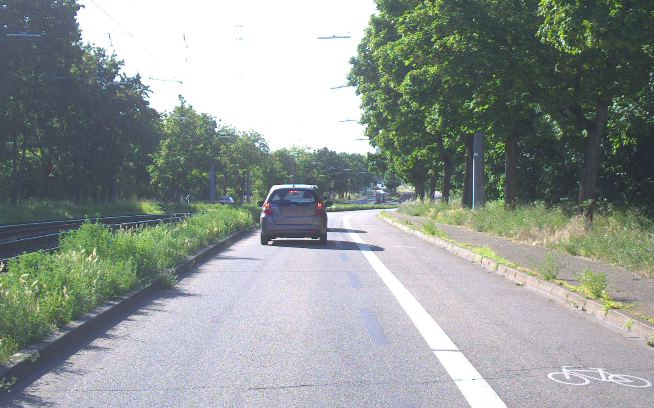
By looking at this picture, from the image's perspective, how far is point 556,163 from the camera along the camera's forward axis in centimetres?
5215

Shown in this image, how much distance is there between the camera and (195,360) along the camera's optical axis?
987cm

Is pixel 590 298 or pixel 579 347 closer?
pixel 579 347

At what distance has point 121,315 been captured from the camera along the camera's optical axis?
12619mm

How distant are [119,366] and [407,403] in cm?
262

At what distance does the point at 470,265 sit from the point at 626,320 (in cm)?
991

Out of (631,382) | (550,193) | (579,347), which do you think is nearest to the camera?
(631,382)

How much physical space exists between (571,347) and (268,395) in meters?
3.99

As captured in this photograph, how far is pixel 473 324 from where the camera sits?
12.7 metres

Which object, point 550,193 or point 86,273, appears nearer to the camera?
point 86,273

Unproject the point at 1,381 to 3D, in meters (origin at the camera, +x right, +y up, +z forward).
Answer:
(-2.23, -1.25, 8.05)

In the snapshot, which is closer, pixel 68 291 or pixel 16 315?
pixel 16 315

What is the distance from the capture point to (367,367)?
9.57m

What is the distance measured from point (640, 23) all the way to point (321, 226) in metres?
14.4

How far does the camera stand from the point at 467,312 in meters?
13.8

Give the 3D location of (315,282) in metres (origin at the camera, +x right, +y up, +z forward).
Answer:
(-0.14, -1.25, 17.70)

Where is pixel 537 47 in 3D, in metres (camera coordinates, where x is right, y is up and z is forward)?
(5.22, 3.72, 28.67)

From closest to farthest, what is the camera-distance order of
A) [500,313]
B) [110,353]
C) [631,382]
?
[631,382]
[110,353]
[500,313]

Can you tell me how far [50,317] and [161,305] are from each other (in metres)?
3.91

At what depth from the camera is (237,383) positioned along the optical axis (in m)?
8.69

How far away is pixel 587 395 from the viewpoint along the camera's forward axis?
28.3ft

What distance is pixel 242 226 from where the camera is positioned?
110 ft

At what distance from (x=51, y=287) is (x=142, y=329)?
107 cm
